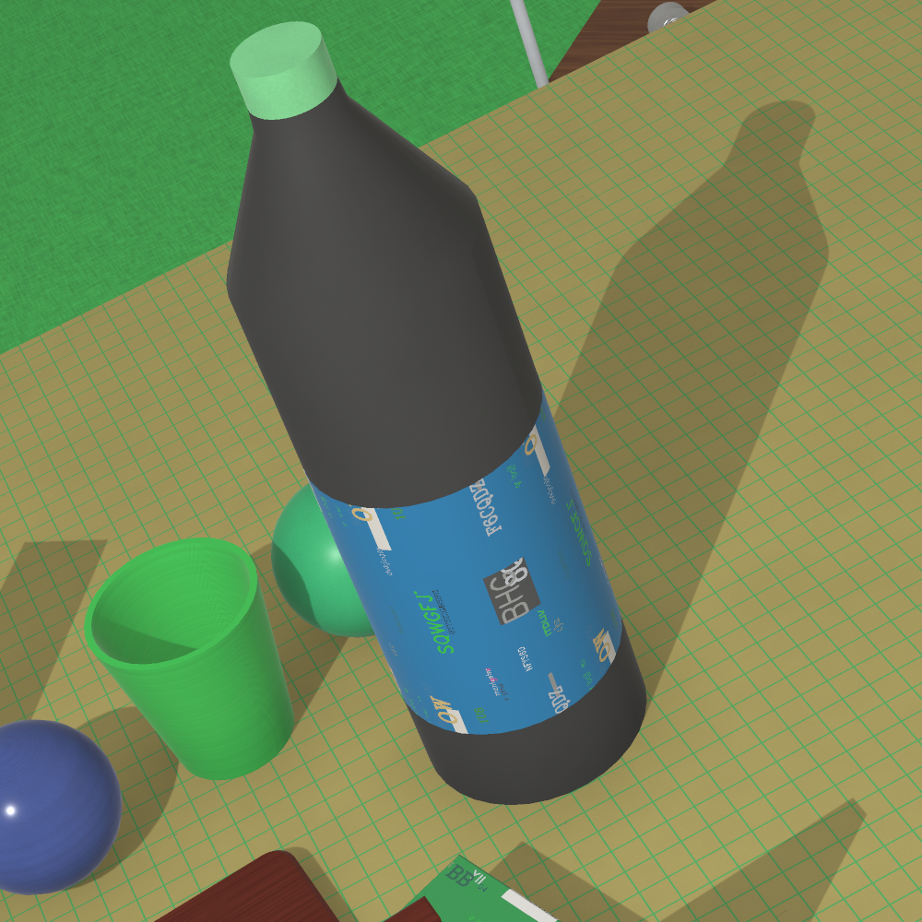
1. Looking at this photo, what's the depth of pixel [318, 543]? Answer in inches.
39.8 inches.
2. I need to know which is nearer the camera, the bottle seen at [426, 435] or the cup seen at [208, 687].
The bottle.
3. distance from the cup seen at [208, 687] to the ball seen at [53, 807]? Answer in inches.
2.9 inches.
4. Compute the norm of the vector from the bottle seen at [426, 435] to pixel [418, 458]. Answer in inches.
0.4 inches.
